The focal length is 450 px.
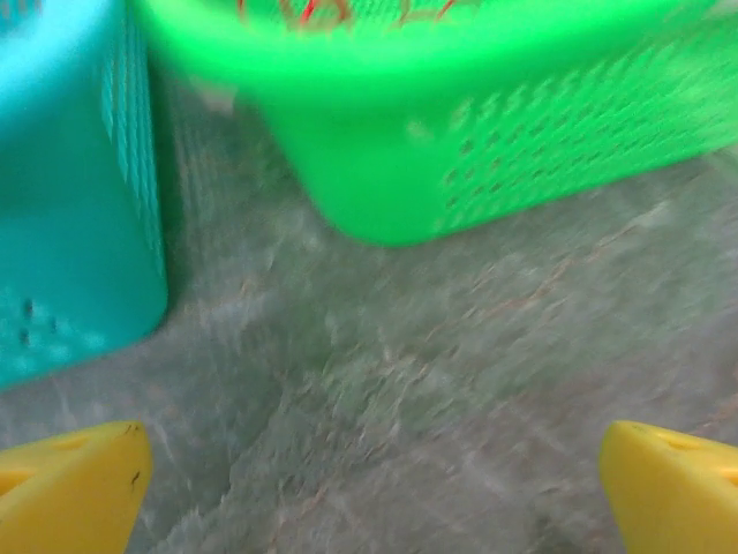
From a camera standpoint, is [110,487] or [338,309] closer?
[110,487]

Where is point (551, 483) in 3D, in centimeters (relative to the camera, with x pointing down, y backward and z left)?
(5.7, -12.2, -4.9)

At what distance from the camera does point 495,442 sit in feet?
0.425

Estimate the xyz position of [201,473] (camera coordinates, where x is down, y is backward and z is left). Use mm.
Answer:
(59, -131, 50)

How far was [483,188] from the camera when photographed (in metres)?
0.143

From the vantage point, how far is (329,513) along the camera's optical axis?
122 millimetres

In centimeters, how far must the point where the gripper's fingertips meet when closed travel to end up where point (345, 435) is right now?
4.4

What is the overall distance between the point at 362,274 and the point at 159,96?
175 mm

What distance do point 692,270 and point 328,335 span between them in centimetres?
13.1

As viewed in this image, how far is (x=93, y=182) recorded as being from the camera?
9.9cm

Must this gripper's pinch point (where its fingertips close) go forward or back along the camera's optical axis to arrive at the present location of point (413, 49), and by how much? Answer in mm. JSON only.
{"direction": "back", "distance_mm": 17}

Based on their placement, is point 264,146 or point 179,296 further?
point 264,146

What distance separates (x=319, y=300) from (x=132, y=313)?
6.1cm

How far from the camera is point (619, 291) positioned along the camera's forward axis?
0.156 metres

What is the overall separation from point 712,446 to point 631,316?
79 millimetres

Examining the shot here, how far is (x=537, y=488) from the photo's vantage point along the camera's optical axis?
0.122 metres

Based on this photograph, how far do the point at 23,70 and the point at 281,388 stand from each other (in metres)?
0.106

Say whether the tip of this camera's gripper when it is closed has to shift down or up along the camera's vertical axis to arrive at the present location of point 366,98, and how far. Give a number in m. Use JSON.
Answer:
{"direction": "up", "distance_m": 0.067}

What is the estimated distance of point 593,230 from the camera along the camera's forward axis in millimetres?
173

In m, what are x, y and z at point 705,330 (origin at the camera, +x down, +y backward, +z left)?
(0.019, -0.145, -0.108)

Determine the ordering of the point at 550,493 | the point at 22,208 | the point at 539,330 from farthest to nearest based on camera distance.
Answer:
the point at 539,330 → the point at 550,493 → the point at 22,208

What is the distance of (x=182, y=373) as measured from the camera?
0.150 m

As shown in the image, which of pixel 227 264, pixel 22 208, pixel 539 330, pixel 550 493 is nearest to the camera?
pixel 22 208

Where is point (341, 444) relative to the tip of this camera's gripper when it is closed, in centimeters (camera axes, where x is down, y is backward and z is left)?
(1.5, -3.9, 1.0)

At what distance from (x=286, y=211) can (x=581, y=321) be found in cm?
12.2

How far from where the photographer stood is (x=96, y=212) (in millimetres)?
103

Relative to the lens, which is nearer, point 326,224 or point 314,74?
point 314,74
